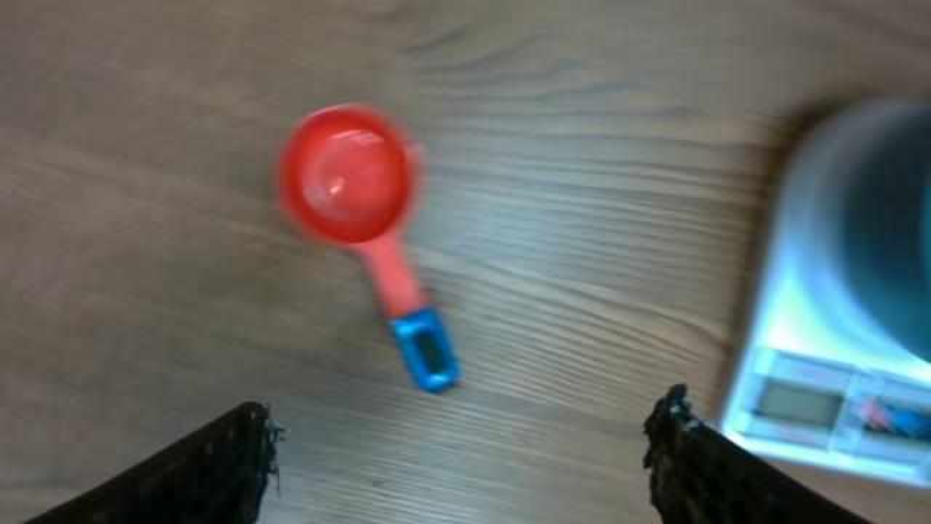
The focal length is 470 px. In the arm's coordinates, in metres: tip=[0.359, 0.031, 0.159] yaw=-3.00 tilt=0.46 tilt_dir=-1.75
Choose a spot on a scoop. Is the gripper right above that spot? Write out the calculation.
Scoop: at (351, 157)
Where the gripper would land: (420, 324)
Error right in the image ≈ -0.036 m
Error up in the image ≈ 0.083 m
Image right, in the arm's axes = (cos(yaw), sin(yaw)) = (cos(-3.00), sin(-3.00)) = (-0.990, -0.141)
Image up, in the arm's axes = (-sin(yaw), cos(yaw)) = (0.141, -0.990)
Move = error right × image right + error up × image up = -0.036 × (-0.990, -0.141) + 0.083 × (0.141, -0.990) = (0.047, -0.077) m
Goal = tip + move = (0.359, 0.031) + (0.047, -0.077) = (0.406, -0.046) m
Distance to move = √(0.047² + (-0.077)²) = 0.090 m
Lined up (within 0.02 m)? 0.090 ≥ 0.02, so no
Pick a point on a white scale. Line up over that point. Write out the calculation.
White scale: at (829, 376)
Where the gripper would land: (420, 324)
Error right in the image ≈ 0.243 m
Error up in the image ≈ -0.035 m
Image right, in the arm's axes = (cos(yaw), sin(yaw)) = (cos(-3.00), sin(-3.00)) = (-0.990, -0.141)
Image up, in the arm's axes = (-sin(yaw), cos(yaw)) = (0.141, -0.990)
Move = error right × image right + error up × image up = 0.243 × (-0.990, -0.141) + (-0.035) × (0.141, -0.990) = (-0.246, 0.000) m
Goal = tip + move = (0.359, 0.031) + (-0.246, 0.000) = (0.113, 0.031) m
Distance to move = √((-0.246)² + 0.000²) = 0.246 m
Lined up to begin with (within 0.02 m)? 0.246 ≥ 0.02, so no
